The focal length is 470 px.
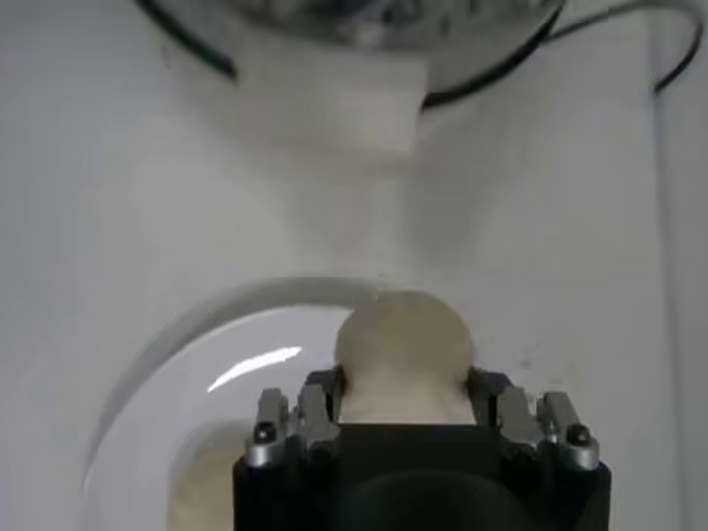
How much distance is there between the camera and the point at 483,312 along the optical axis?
0.409m

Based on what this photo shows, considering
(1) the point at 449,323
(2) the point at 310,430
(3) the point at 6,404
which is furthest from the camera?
(3) the point at 6,404

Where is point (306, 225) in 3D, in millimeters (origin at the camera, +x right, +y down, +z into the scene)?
(-39, -33, 399)

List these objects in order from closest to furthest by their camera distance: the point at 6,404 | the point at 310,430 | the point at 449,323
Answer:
the point at 310,430 < the point at 449,323 < the point at 6,404

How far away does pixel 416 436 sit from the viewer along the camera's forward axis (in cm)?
15.3

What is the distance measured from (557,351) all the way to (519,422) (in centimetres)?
28.6

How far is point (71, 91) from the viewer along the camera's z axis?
389mm

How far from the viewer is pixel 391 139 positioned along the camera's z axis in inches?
8.75

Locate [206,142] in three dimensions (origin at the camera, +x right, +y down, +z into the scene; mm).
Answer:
(-121, -102, 397)

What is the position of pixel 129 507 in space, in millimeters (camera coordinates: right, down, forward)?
(-162, 174, 348)

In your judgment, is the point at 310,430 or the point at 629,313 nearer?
the point at 310,430

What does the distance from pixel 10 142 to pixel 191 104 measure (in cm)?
13.7

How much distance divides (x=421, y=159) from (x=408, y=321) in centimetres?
23.0

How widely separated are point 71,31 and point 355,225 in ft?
0.913

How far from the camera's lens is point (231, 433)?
365 millimetres

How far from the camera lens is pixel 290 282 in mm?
391

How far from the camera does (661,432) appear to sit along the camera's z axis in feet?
1.364

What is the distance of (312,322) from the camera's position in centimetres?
36.2

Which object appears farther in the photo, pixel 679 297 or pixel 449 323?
pixel 679 297

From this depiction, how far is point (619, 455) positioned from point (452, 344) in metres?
0.300

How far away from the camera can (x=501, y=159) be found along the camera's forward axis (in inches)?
16.85

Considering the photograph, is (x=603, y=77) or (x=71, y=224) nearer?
(x=71, y=224)

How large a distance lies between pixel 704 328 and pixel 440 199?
0.278m
